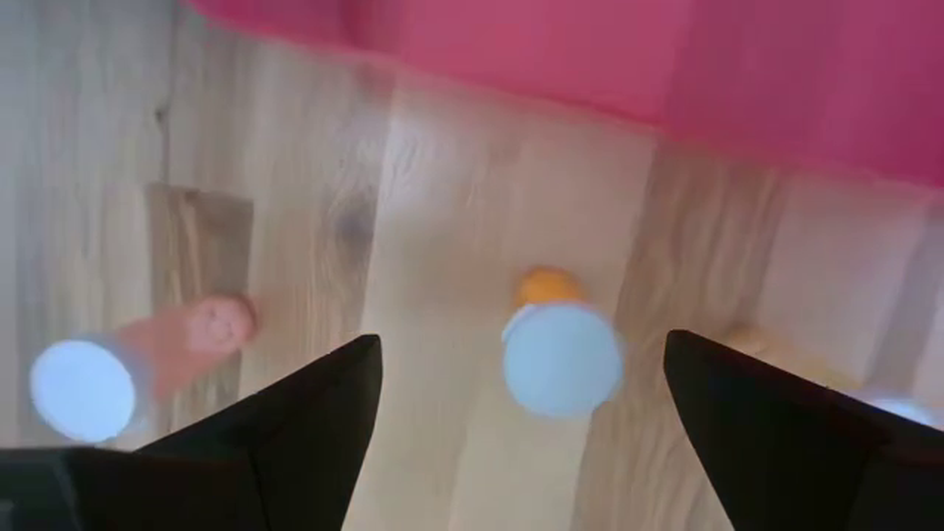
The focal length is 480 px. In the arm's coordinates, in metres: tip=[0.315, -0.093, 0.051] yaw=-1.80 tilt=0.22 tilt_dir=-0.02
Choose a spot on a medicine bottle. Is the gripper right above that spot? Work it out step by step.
Medicine bottle: at (561, 360)
Where the gripper would land: (520, 354)
Error right in the picture: about 0.008 m
Error up in the picture: about 0.000 m
Picture right, in the arm's axes = (cos(yaw), sin(yaw)) = (cos(-1.80), sin(-1.80)) = (-0.227, -0.974)
Picture up, in the arm's axes = (-sin(yaw), cos(yaw)) = (0.974, -0.227)
Move = error right * picture right + error up * picture up = 0.008 * (-0.227, -0.974) + 0.000 * (0.974, -0.227) = (-0.002, -0.008) m
New position = tip + move = (0.315, -0.093) + (-0.002, -0.008) = (0.313, -0.101) m
Length of the move = sqrt((-0.002)^2 + (-0.008)^2) = 0.008 m
Lined up (within 0.02 m)? 0.008 < 0.02, so yes
